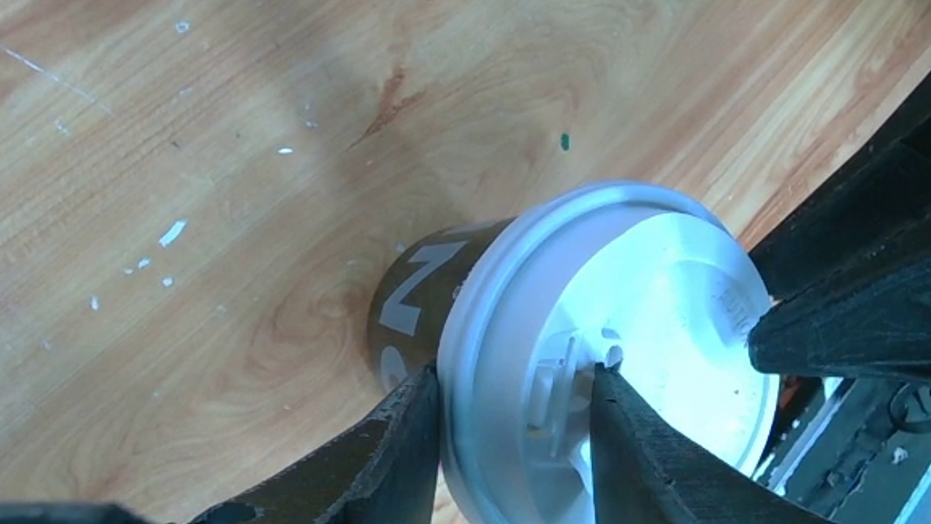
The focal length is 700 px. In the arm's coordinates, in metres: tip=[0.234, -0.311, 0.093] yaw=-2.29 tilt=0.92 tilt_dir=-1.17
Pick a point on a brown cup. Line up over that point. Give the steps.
Brown cup: at (425, 275)
Spot straight below the gripper: (515, 380)
Error right in the picture ≈ 0.004 m
Error up in the picture ≈ 0.018 m
Picture right, in the arm's axes = (cos(yaw), sin(yaw)) = (cos(-2.29), sin(-2.29)) = (-0.659, -0.752)
Picture up, in the arm's axes = (-sin(yaw), cos(yaw)) = (0.752, -0.659)
Move = error right × picture right + error up × picture up = 0.004 × (-0.659, -0.752) + 0.018 × (0.752, -0.659) = (0.011, -0.015) m
Target = tip + move = (0.234, -0.311) + (0.011, -0.015) = (0.245, -0.326) m
Length of the move = √(0.011² + (-0.015)²) = 0.019 m
Lined up already (within 0.02 m)? 0.019 < 0.02, so yes
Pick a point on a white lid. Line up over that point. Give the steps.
White lid: at (611, 280)
Spot straight below the gripper: (515, 380)
Error right in the picture ≈ 0.012 m
Error up in the picture ≈ 0.021 m
Picture right, in the arm's axes = (cos(yaw), sin(yaw)) = (cos(-2.29), sin(-2.29)) = (-0.659, -0.752)
Picture up, in the arm's axes = (-sin(yaw), cos(yaw)) = (0.752, -0.659)
Move = error right × picture right + error up × picture up = 0.012 × (-0.659, -0.752) + 0.021 × (0.752, -0.659) = (0.008, -0.023) m
Target = tip + move = (0.234, -0.311) + (0.008, -0.023) = (0.242, -0.334) m
Length of the move = √(0.008² + (-0.023)²) = 0.024 m
Lined up already (within 0.02 m)? 0.024 ≥ 0.02, so no
